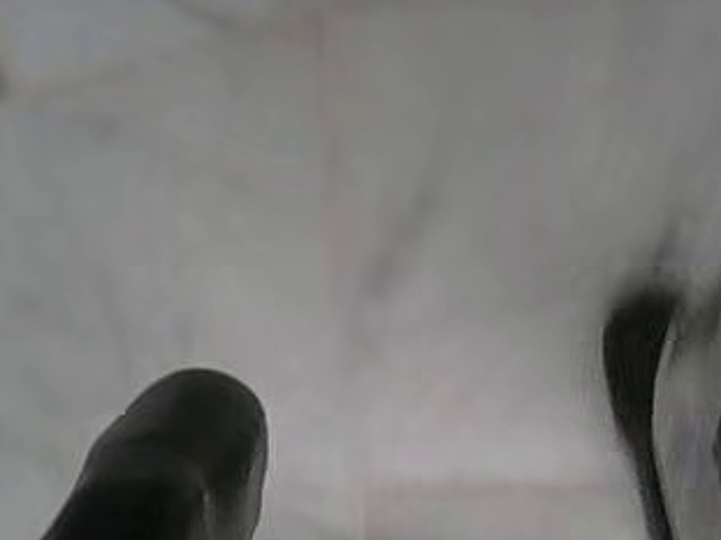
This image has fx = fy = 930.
Operator: Which is closer: the spot at (580, 119), the spot at (8, 383)?
[A] the spot at (8, 383)
[B] the spot at (580, 119)
Robot: B
Operator: How far is the spot at (678, 158) from where the picture was taken?
[A] 37.3 cm
[B] 54.5 cm
Robot: B
Operator: Let me know the depth of the spot at (22, 158).
[A] 20.0 cm
[B] 35.6 cm
[C] 63.4 cm
Robot: C
Operator: Distance of the spot at (678, 158) relative to the spot at (8, 383)?
[A] 79.0 cm
[B] 46.9 cm
Robot: B
Operator: depth of the spot at (314, 33)
[A] 29.0 cm
[B] 41.2 cm
[C] 58.6 cm
[D] 83.3 cm
Robot: C
Operator: From the camera, how far is the spot at (300, 209)?
[A] 59.9 cm
[B] 34.7 cm
Robot: A
Operator: Say whether the spot at (545, 429) is located less than 30 cm from the camera that shot this.
[A] Yes
[B] No
Robot: B
